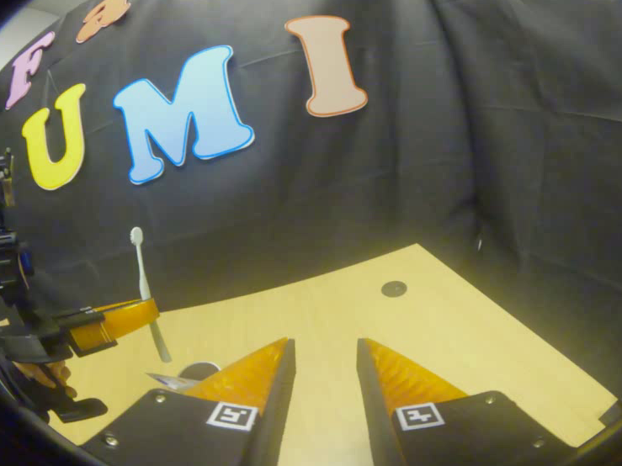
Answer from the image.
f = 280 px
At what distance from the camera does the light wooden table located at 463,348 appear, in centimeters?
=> about 35.0cm
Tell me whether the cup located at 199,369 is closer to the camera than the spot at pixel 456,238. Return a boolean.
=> true
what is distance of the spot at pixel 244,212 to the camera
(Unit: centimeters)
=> about 61.9cm
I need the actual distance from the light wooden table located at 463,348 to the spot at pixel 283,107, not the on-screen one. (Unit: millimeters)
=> about 647mm
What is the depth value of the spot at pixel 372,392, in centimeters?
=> about 9.0cm
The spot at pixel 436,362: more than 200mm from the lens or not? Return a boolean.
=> true
